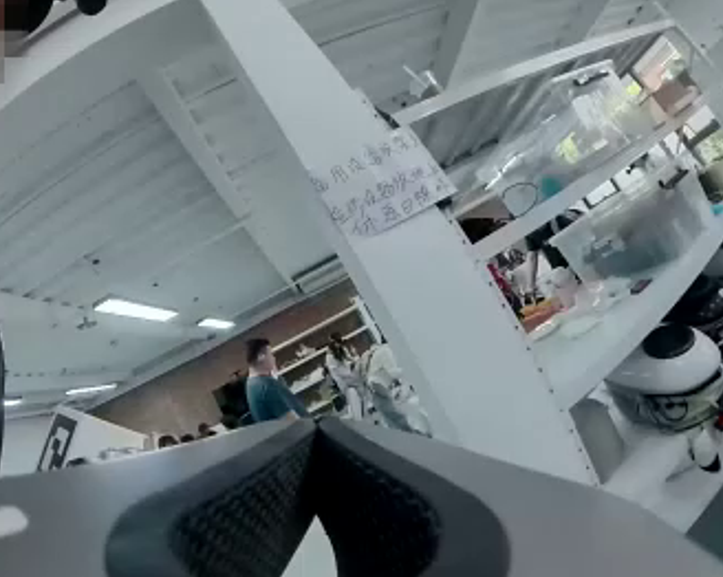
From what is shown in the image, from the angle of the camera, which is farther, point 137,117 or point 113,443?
point 137,117

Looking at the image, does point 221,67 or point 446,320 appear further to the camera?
point 221,67

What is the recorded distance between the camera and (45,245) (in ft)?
5.766

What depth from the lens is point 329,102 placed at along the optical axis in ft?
2.486

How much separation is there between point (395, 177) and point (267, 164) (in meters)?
2.075

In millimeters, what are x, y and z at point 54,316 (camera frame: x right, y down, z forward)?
(-2692, 297, 2249)

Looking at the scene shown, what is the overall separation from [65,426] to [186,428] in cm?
477.8

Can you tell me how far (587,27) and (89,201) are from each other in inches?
192.69

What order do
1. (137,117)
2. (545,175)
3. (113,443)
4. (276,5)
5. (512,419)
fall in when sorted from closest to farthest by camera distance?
(113,443) → (512,419) → (276,5) → (545,175) → (137,117)

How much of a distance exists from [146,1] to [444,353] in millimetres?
1536

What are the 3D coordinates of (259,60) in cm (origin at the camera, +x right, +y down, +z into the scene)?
(-27.4, -63.3, 77.5)

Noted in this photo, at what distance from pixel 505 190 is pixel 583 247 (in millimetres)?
444

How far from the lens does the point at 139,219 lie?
216.3cm

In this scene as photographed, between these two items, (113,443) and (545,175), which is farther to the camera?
(545,175)

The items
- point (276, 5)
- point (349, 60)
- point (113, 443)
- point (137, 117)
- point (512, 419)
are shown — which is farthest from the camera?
point (349, 60)

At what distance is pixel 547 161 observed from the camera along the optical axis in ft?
3.697

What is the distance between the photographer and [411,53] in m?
2.160

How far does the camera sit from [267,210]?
10.104 feet

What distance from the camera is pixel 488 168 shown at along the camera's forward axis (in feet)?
4.619

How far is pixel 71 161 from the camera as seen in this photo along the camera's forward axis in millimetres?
1394

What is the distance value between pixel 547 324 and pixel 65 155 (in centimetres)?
249.9

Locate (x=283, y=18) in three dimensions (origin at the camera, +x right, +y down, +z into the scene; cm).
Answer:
(-22.2, -82.2, 81.4)

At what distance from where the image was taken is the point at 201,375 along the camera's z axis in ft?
13.535
